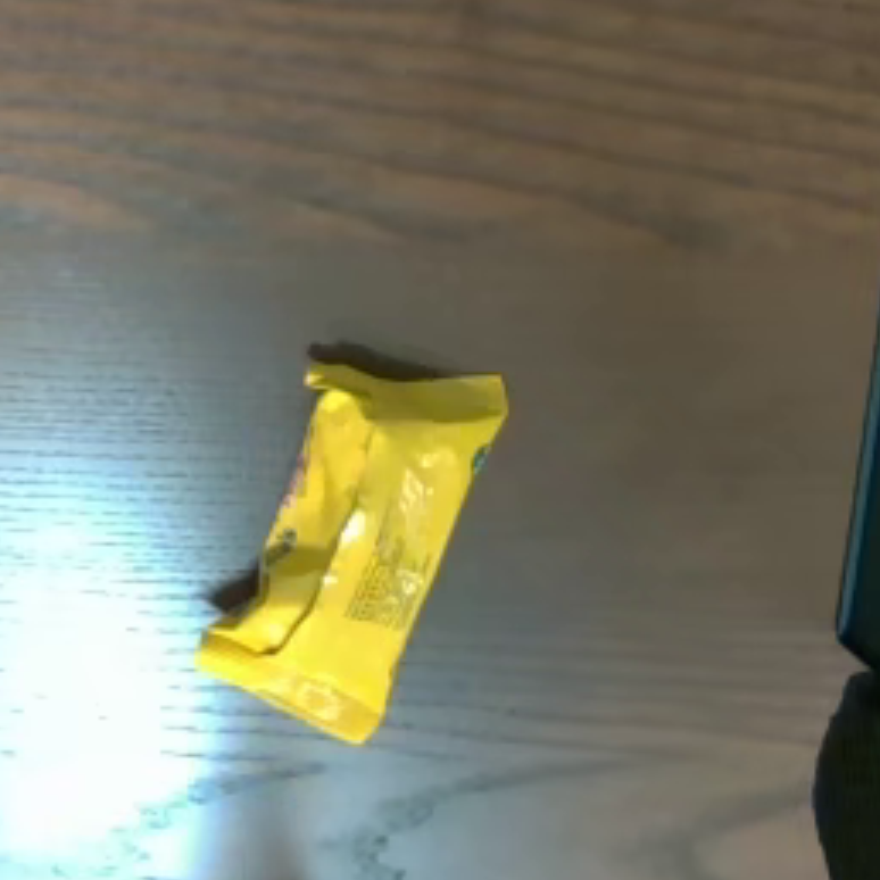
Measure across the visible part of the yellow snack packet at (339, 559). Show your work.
Real size ≈ 11.0 cm
Edges: (280, 706), (410, 384)
Size in pixels = sqrt((410 - 280)^2 + (706 - 384)^2) = 347 px
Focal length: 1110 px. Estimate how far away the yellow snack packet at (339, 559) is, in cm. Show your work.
Depth = focal length * real size / size in pixels = 1110 * 11.0 / 347 = 35.2 cm
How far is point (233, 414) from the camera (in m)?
0.357
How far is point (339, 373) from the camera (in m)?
0.347
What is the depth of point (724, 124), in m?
0.351
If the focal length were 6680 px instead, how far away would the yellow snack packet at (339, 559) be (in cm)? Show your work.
Depth = focal length * real size / size in pixels = 6680 * 11.0 / 347 = 211.8 cm
